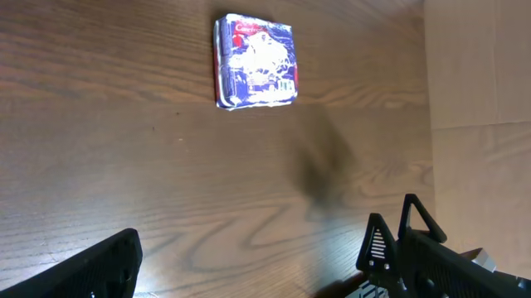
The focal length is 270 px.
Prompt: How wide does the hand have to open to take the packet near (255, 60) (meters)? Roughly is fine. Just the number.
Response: 0.12

